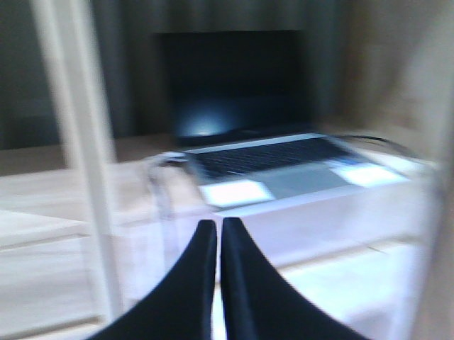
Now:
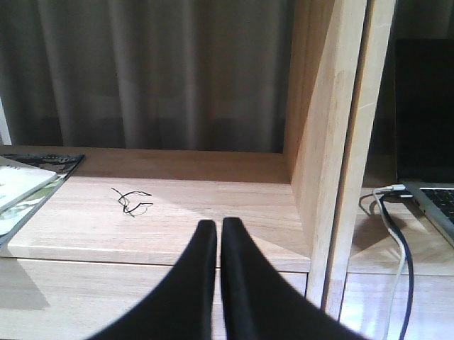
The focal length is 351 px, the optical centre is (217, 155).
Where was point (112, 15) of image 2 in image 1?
out of view
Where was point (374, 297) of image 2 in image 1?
[147, 241]
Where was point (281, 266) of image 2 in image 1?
[59, 234]
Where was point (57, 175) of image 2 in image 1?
out of view
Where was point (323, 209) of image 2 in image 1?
[84, 180]
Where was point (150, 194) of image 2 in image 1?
out of view
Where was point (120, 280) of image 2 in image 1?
out of view
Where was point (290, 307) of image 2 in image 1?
on the gripper
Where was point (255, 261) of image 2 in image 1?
on the gripper
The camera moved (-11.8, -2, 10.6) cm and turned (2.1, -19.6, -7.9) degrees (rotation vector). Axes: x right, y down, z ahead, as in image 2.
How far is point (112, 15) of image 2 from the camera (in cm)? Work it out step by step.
Same point in image 1: out of view, so can't triangulate
Depth by eye ≈ 64.1 cm
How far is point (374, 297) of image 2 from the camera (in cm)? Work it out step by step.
Same point in image 1: (147, 241)
Lens distortion: small
Corrected for the turn = (147, 241) rotated by (-2.1, 19.6, 7.9) degrees = (256, 251)
Parallax in x = 256 - 374 = -118 px
Pixels from centre = 256 - 217 = 39 px
Depth = (focal length * move right - pixels from centre * move ahead) / parallax = (351 * (-11.8) - 39 * 10.6) / (-118) = (-4141.8 - 413.4) / (-118) = -4555.2 / (-118) = 38.6 cm
